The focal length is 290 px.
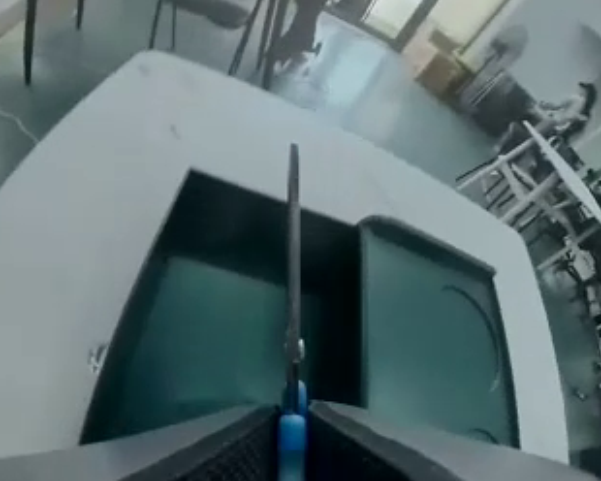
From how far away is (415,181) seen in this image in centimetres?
42.3

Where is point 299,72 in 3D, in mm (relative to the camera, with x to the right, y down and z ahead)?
(-5, -1393, 2257)

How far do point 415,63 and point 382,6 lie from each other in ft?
2.948

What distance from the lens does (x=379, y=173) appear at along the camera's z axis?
1.288ft

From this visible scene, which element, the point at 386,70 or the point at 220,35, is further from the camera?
the point at 386,70

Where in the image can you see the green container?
(173, 332)

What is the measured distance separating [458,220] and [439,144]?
105.95 inches

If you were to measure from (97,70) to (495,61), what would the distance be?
4456 millimetres

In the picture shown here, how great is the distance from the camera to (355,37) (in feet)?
11.698

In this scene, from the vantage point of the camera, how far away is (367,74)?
2.881 meters

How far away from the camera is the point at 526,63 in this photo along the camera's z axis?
11.891ft

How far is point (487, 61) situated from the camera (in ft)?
10.669

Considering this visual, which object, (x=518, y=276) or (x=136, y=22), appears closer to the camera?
(x=518, y=276)

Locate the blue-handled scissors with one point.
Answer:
(293, 253)

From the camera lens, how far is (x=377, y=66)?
3.183 meters

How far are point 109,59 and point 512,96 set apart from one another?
484.7 centimetres

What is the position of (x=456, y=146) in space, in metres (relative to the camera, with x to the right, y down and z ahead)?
(1.692, -1.034, 2.911)

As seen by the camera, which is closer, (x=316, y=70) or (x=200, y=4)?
(x=200, y=4)

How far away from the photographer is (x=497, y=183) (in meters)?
2.357
